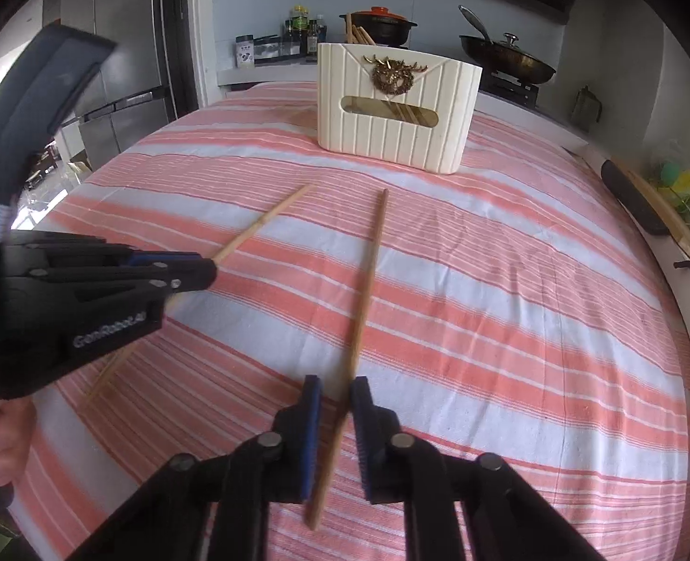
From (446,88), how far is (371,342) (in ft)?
0.758

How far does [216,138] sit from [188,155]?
0.167 ft

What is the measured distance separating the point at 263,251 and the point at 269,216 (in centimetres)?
3.8

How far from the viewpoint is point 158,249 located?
18.1 centimetres

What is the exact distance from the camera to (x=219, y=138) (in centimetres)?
32.5

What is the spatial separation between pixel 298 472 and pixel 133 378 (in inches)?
4.40

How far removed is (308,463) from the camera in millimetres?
67

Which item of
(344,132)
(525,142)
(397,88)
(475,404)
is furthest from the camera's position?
(525,142)

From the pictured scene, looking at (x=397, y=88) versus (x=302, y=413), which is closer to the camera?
(x=302, y=413)

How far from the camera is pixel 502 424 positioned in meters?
0.113

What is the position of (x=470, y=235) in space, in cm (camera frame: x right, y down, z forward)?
(9.7, -3.6, 20.7)

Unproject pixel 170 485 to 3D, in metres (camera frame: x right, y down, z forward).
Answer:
(-0.045, 0.051, 0.049)

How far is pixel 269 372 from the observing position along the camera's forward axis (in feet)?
0.413

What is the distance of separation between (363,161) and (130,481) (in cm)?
31.2

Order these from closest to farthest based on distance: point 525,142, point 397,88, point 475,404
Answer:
point 475,404 < point 397,88 < point 525,142

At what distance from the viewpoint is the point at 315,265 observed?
6.81 inches

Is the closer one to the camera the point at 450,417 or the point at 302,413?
the point at 302,413

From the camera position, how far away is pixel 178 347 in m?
0.130

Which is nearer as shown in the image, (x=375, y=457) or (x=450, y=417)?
(x=375, y=457)

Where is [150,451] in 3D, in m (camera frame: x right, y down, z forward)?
(-0.089, 0.075, 0.091)

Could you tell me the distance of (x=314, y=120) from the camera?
0.366 metres

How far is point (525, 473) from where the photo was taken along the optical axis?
0.311ft

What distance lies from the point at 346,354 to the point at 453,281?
3.36 inches
